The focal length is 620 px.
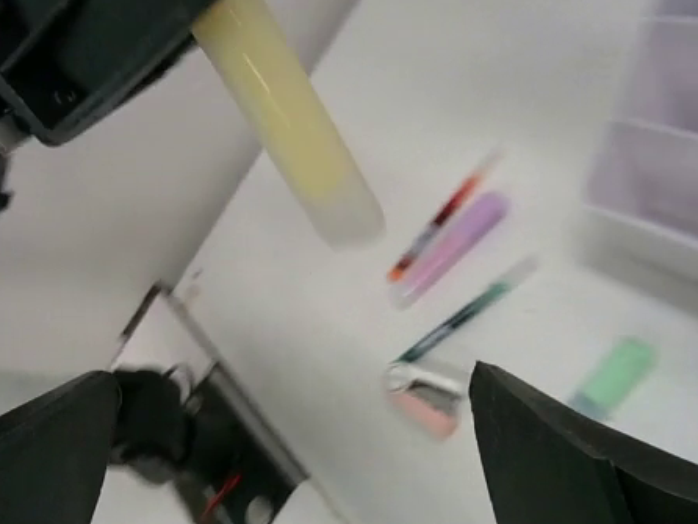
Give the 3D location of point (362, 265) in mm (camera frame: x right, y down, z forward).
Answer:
(12, 4, 588)

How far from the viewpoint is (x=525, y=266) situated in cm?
47.2

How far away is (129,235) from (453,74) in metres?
0.444

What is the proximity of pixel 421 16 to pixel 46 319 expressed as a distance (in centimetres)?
58.3

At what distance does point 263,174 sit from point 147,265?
202mm

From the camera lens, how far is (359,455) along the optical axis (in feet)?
1.629

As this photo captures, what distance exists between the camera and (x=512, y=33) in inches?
23.16

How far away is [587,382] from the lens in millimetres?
391

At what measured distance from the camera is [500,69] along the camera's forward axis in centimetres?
57.9

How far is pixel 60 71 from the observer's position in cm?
17.7

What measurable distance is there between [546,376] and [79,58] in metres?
0.354

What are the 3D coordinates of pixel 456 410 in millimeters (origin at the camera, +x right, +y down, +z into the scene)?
(79, 110, 455)

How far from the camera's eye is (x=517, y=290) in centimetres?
46.8

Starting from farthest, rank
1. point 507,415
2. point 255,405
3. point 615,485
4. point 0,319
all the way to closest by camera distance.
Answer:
point 0,319 > point 255,405 > point 507,415 > point 615,485

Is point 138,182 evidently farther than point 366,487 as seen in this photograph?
Yes

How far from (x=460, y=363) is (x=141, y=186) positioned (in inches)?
19.21

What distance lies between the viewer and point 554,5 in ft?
1.862

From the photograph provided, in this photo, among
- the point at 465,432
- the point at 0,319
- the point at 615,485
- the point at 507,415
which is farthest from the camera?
the point at 0,319

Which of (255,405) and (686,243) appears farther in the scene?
(255,405)

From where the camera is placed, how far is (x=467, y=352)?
47.3 centimetres

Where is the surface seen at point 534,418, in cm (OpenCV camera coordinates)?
(3.2, 2.7, 10.7)

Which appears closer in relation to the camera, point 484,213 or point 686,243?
point 686,243

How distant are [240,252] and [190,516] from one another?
30.2 centimetres
